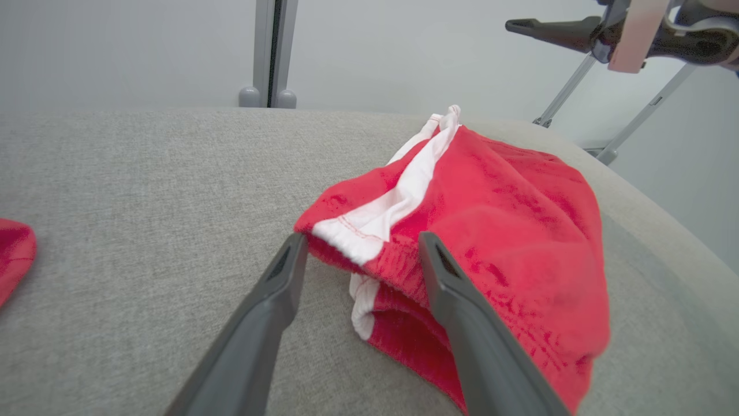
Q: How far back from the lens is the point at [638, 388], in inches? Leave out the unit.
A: 6.5
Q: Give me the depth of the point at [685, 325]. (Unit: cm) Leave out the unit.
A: 23.1
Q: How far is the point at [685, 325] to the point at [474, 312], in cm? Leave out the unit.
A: 30.2
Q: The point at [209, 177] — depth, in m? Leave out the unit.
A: 0.173
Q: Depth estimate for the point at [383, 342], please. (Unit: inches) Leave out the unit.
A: 5.0
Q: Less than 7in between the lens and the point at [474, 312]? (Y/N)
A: Y
